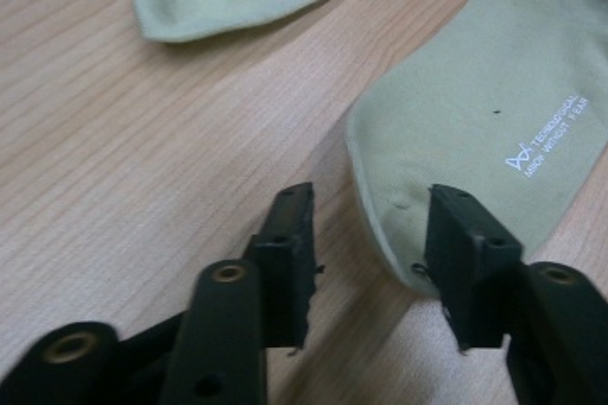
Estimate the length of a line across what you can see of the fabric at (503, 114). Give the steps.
Real span: about 8.0 cm
Edges: (436, 37), (573, 195)
Span in pixels = sqrt((573 - 436)^2 + (195 - 37)^2) = 209 px
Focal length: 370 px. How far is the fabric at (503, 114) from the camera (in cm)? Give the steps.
Distance = focal length * real span / span in pixels = 370 * 8.0 / 209 = 14.2 cm
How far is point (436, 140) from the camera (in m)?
0.129
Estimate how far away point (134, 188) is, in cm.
11.5
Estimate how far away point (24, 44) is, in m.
0.130
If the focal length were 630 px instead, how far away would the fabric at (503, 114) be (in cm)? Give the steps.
Distance = focal length * real span / span in pixels = 630 * 8.0 / 209 = 24.1 cm
